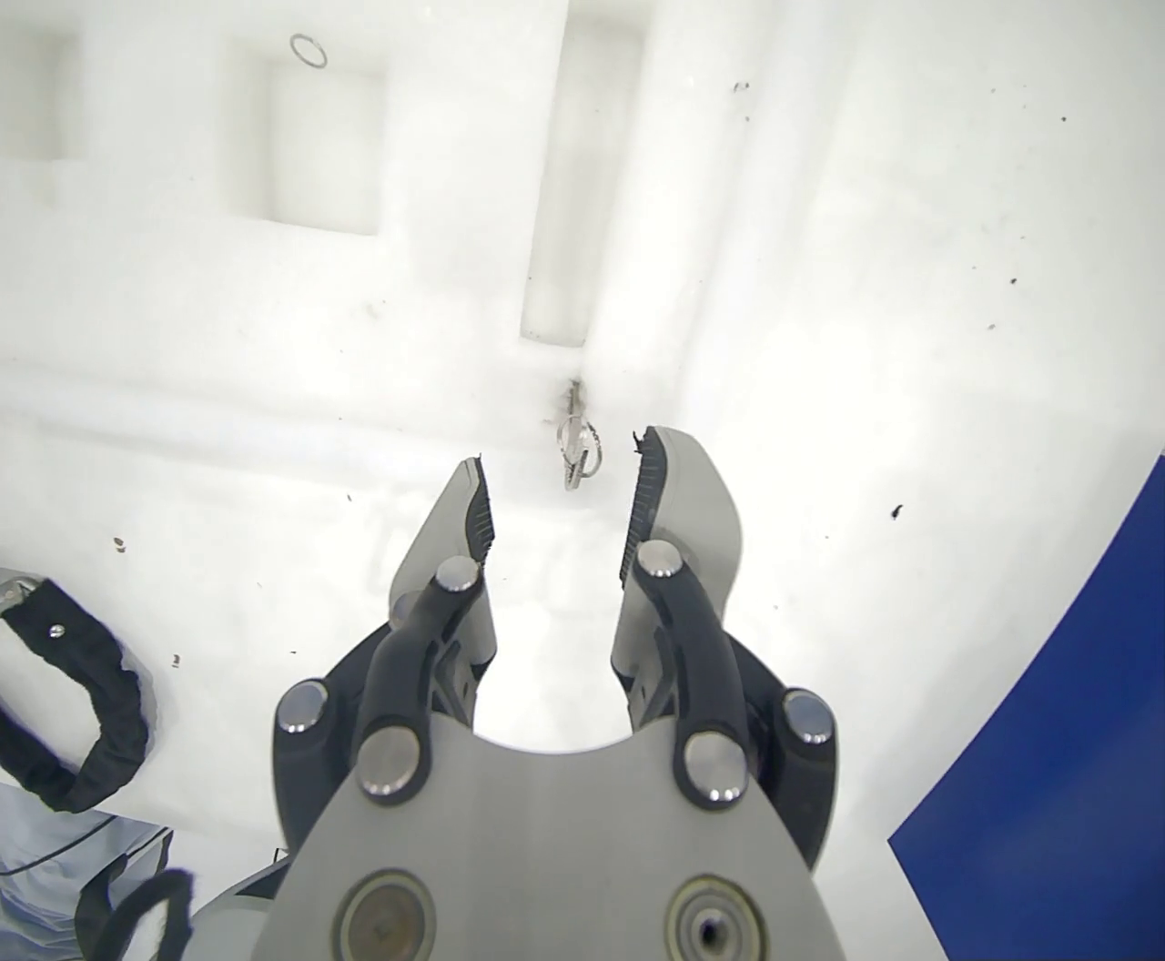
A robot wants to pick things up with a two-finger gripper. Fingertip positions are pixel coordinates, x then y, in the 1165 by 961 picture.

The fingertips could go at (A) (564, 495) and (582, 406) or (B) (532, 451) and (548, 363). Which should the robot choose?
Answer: A

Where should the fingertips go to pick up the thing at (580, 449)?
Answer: [[538, 446], [609, 459]]

